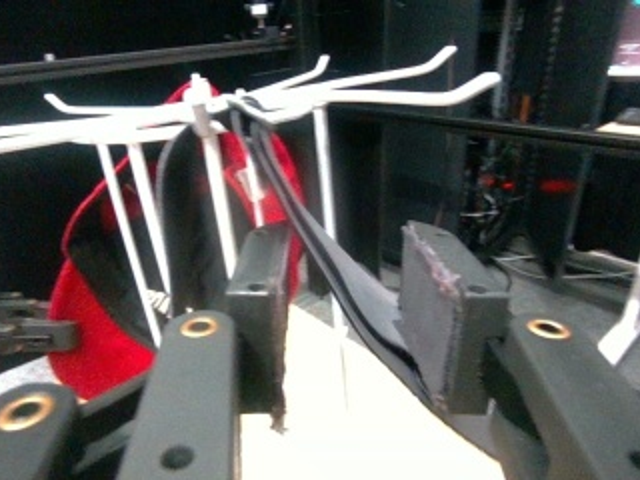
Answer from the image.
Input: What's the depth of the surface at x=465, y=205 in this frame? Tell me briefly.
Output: The distance from the camera to the surface at x=465, y=205 is 66.0 in.
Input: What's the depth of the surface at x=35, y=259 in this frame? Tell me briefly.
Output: The distance from the camera to the surface at x=35, y=259 is 43.9 in.
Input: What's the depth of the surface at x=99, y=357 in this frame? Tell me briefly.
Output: The distance from the camera to the surface at x=99, y=357 is 16.0 in.
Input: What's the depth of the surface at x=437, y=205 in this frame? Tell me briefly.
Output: The distance from the camera to the surface at x=437, y=205 is 65.3 in.
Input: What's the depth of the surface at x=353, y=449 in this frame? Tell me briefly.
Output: The distance from the camera to the surface at x=353, y=449 is 19.0 in.
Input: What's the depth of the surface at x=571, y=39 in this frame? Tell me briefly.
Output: The distance from the camera to the surface at x=571, y=39 is 61.2 in.
